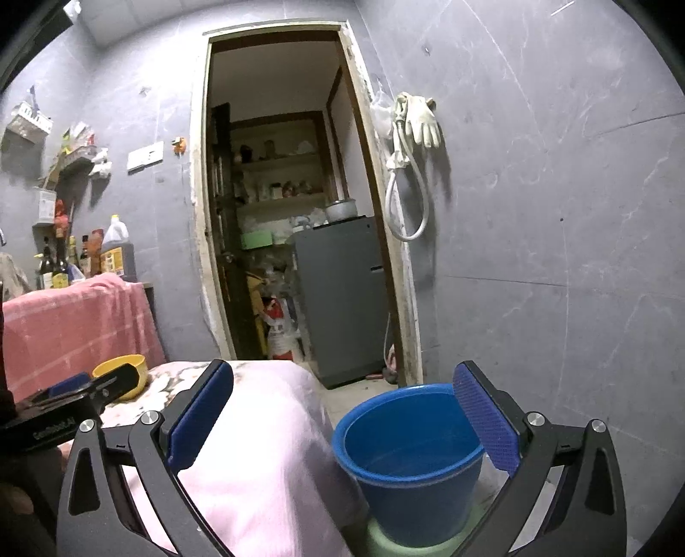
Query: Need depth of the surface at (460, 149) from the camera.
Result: 65.3 centimetres
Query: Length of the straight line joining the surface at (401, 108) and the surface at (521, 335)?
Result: 83.4 centimetres
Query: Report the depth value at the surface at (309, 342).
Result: 140.2 centimetres
